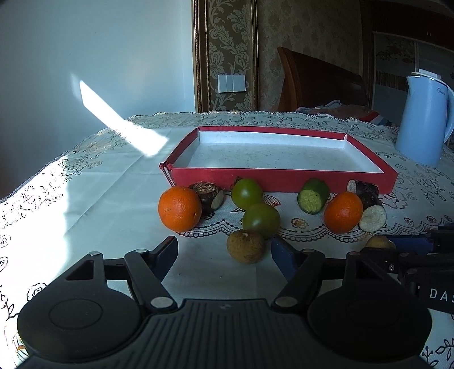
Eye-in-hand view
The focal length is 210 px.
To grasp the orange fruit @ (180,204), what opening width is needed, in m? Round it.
0.04m

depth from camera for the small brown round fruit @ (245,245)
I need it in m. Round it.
0.16m

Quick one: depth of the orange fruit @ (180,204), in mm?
184mm

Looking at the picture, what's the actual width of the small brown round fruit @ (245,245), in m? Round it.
0.03m

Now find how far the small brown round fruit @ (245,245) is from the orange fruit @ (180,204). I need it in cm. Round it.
7cm

